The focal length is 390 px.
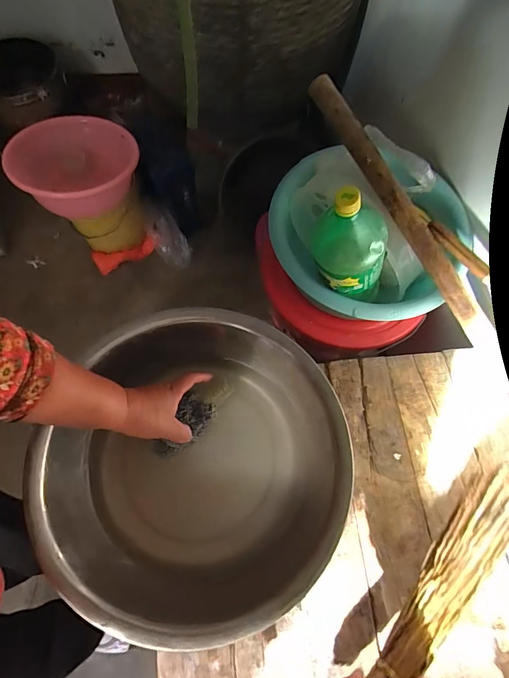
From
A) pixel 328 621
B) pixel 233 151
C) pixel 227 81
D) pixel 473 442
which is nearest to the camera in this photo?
pixel 328 621

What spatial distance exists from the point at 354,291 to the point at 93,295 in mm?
1222

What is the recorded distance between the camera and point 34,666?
709 millimetres

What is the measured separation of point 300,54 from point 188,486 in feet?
3.177

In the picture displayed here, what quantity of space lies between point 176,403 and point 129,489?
0.553 ft

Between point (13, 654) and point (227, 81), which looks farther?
point (227, 81)

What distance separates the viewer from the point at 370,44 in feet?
3.345

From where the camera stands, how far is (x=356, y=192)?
0.445 meters

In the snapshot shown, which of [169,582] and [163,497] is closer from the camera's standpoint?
[169,582]

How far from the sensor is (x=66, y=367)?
39.6cm

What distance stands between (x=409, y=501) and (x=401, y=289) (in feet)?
1.164

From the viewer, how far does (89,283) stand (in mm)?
1512

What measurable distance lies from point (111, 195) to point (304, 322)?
718 mm

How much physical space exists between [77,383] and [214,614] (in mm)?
291

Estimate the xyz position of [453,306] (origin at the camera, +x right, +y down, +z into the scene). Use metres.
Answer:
(0.309, -0.051, 0.599)

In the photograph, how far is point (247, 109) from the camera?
3.495ft

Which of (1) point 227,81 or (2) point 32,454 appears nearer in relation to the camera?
(2) point 32,454

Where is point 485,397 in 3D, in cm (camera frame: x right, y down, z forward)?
(36.6, 9.3, 61.2)

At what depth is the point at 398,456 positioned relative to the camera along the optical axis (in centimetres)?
56.4

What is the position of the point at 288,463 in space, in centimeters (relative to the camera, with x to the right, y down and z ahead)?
(4.7, 17.4, 53.8)

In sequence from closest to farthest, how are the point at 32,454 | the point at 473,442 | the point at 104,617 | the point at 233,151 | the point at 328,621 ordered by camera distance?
the point at 104,617 → the point at 32,454 → the point at 328,621 → the point at 473,442 → the point at 233,151

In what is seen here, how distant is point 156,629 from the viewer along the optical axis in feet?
1.328

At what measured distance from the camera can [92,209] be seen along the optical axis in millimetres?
1104
